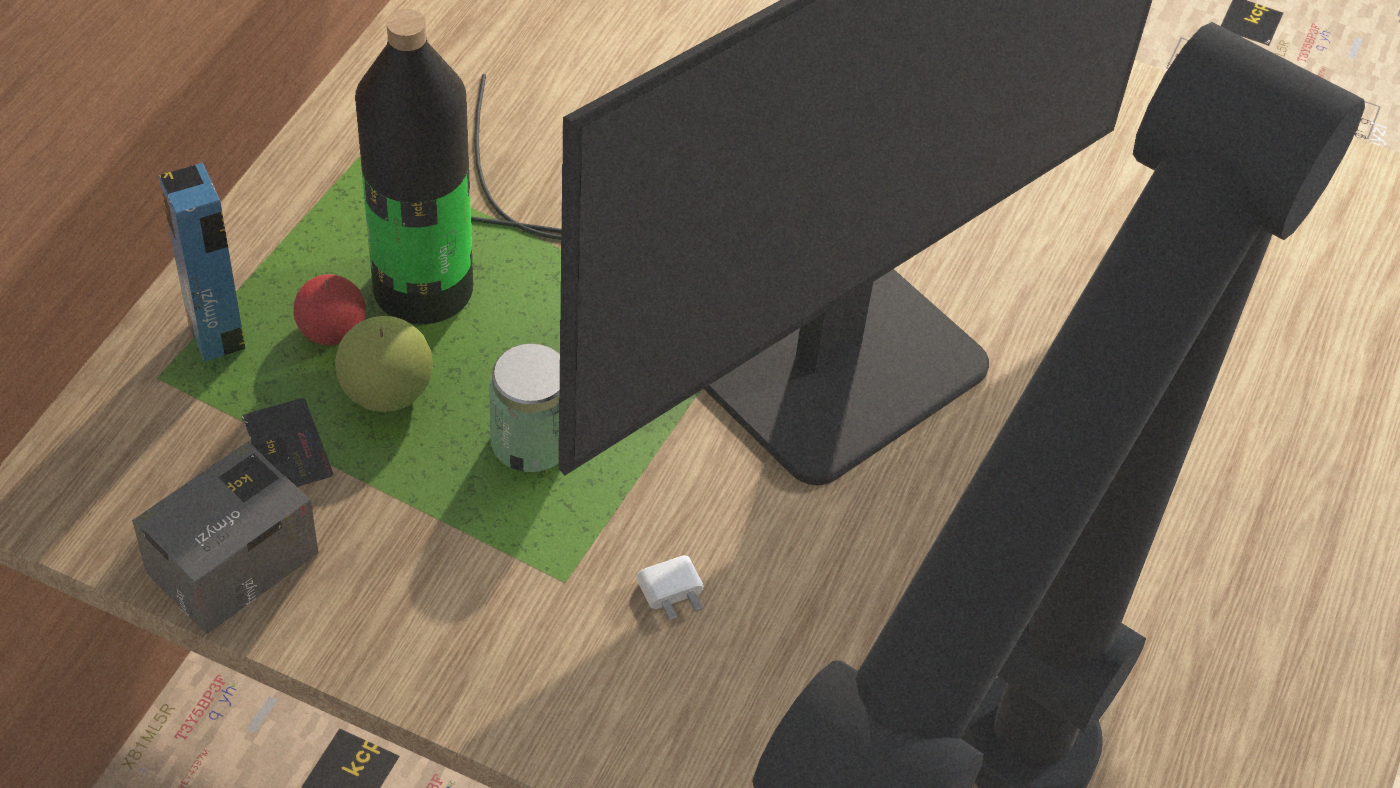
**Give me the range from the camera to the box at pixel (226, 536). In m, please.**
Roughly 1.65m.

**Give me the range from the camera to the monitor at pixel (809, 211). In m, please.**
Roughly 1.64m.

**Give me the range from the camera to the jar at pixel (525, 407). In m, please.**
Roughly 1.72m.

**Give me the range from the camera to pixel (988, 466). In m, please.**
Roughly 1.09m.

